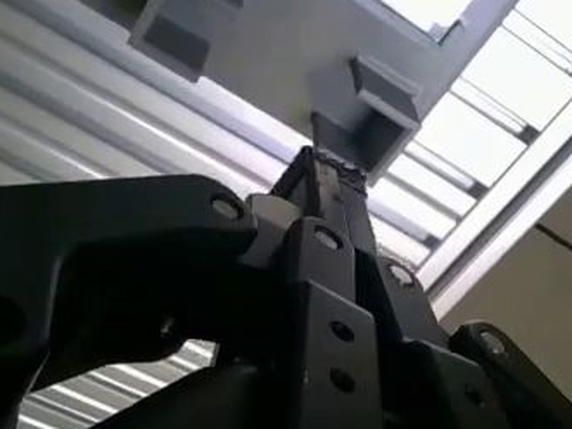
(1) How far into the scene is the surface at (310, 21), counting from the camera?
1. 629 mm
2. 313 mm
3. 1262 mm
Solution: 2
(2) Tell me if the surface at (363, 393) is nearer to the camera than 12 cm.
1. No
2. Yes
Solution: 2
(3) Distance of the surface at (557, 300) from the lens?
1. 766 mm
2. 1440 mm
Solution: 2
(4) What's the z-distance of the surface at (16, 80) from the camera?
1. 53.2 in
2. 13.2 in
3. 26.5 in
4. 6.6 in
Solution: 2
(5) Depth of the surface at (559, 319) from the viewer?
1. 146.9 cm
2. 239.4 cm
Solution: 1
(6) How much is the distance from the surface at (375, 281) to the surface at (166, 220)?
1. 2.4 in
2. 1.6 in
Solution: 2
